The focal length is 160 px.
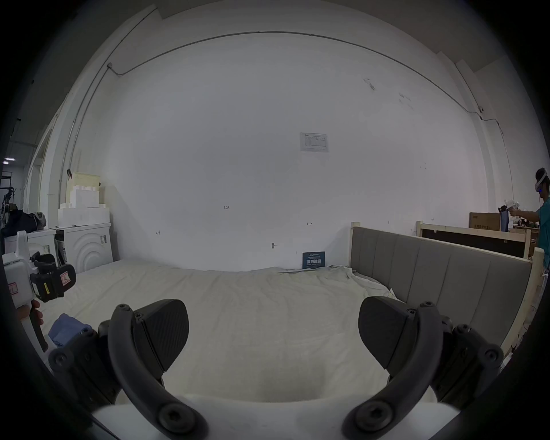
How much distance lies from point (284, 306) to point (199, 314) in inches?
14.28

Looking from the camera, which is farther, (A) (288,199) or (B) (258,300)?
(A) (288,199)

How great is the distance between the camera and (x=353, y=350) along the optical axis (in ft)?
1.145

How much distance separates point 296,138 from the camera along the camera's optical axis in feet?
3.810

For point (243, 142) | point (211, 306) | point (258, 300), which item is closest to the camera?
point (211, 306)

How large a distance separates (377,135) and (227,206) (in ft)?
4.778

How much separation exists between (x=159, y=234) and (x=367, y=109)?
2212 mm

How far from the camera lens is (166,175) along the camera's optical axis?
1.143 m

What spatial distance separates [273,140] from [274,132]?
0.235 ft

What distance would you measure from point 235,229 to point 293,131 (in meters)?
0.880

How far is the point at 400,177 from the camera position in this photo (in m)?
1.199

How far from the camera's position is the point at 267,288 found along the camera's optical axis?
825 mm

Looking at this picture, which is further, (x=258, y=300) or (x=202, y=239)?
(x=202, y=239)

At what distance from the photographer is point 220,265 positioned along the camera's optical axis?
118.5 centimetres

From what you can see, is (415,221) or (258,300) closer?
(258,300)

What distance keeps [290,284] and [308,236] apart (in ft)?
1.434

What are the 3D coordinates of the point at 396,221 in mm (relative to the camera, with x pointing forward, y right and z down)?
(1220, 1097, 9)

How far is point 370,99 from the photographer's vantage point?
3.762 feet

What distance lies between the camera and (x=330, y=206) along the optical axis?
1.196 metres

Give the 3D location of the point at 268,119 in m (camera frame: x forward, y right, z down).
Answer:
(1.144, -0.054, -0.809)

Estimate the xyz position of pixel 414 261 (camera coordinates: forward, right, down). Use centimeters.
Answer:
(48.1, 55.6, 16.2)

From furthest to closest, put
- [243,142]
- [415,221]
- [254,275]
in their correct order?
1. [415,221]
2. [243,142]
3. [254,275]

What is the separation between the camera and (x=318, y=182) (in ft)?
3.885
